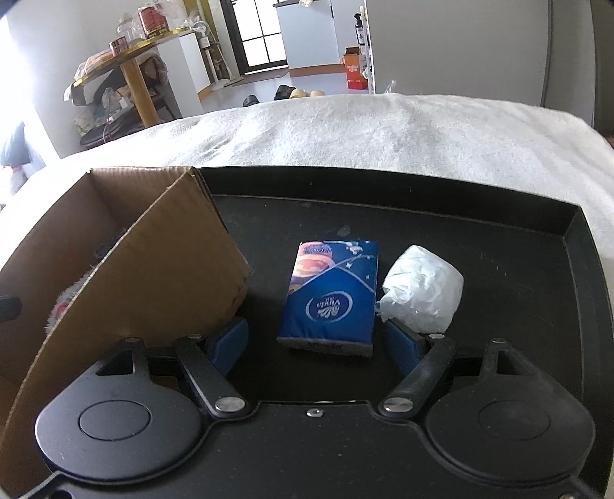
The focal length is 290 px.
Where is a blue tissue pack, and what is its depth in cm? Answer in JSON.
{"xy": [329, 311], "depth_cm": 13.3}
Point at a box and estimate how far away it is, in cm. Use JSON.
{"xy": [173, 278], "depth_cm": 10.8}
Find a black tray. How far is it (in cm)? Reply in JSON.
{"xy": [525, 255], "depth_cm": 15.0}
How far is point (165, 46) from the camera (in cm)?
101.1
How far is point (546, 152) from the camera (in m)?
0.229
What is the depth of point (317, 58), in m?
1.899
